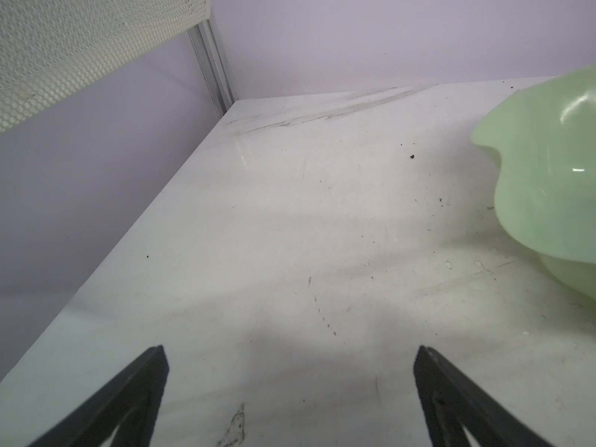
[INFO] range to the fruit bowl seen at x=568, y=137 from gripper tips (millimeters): 251
